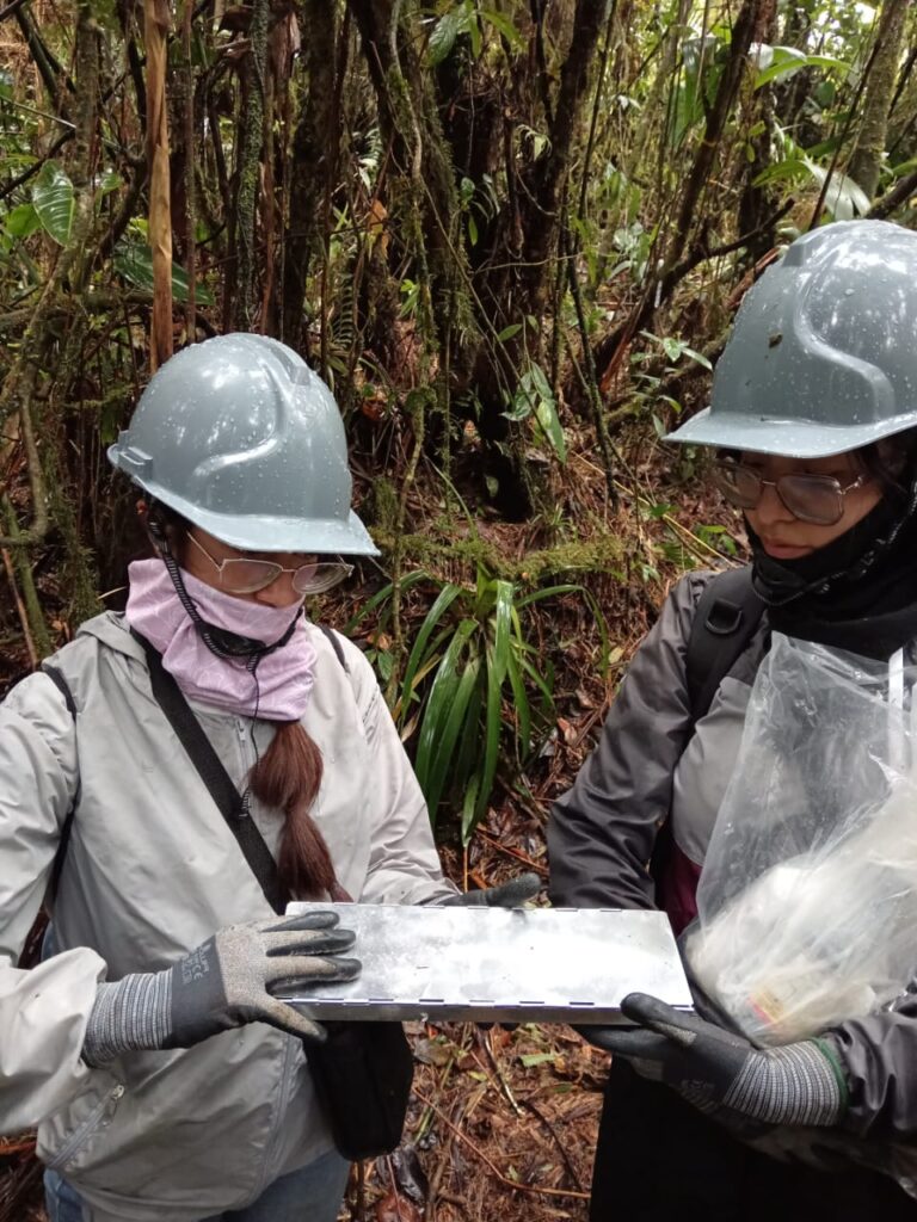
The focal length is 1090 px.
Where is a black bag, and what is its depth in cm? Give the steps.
Location: (350, 1047)
Opposite edges: (137, 635), (391, 1149)
Span in pixels = sqrt((391 - 137)^2 + (1149 - 635)^2) = 573 px
Real span ≈ 49.0 cm
Depth = focal length * real span / span in pixels = 1090 * 49.0 / 573 = 93.2 cm
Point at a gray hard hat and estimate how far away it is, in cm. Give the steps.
Location: (246, 448)
Opposite edges: (153, 376), (377, 553)
Span in pixels = sqrt((377 - 153)^2 + (553 - 376)^2) = 285 px
Real span ≈ 24.7 cm
Depth = focal length * real span / span in pixels = 1090 * 24.7 / 285 = 94.5 cm
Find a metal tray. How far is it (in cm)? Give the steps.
Location: (498, 966)
Opposite edges: (282, 995), (677, 962)
Span in pixels = sqrt((677 - 282)^2 + (995 - 962)^2) = 396 px
Real span ≈ 31.7 cm
Depth = focal length * real span / span in pixels = 1090 * 31.7 / 396 = 87.3 cm
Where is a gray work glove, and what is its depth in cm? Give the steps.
Location: (220, 987)
Opposite edges: (86, 1036), (352, 938)
Span in pixels = sqrt((352 - 86)^2 + (1036 - 938)^2) = 283 px
Real span ≈ 21.3 cm
Depth = focal length * real span / span in pixels = 1090 * 21.3 / 283 = 82.0 cm
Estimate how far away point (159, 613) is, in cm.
92.3
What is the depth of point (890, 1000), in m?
0.839
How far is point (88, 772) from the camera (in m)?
0.871
